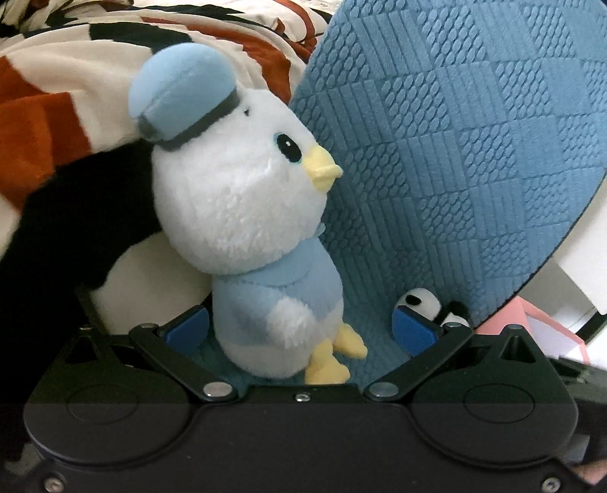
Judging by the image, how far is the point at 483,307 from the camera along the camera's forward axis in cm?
33.1

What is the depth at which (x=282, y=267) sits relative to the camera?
0.18 meters

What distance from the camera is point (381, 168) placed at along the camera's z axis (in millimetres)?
289

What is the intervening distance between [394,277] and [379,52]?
0.26 m

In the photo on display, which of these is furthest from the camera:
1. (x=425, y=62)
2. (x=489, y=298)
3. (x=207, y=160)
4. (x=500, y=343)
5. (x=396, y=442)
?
(x=489, y=298)

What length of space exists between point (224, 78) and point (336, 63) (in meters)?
0.15

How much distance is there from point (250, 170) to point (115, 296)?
0.369 ft

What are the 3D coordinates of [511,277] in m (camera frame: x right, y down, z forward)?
(0.268, 0.039, 0.298)

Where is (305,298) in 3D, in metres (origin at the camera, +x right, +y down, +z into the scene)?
(0.001, 0.034, 0.189)

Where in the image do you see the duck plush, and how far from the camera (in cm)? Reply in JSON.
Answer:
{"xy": [262, 227], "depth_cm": 15.5}

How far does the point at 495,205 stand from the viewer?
0.27 metres

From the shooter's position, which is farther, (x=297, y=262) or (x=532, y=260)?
(x=532, y=260)

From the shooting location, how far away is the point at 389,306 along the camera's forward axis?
0.35 m

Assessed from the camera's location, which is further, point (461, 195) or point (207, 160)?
point (461, 195)

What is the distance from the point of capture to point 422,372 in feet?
0.22

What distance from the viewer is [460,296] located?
1.112ft

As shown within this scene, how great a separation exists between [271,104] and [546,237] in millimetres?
343

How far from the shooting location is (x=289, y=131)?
162 mm
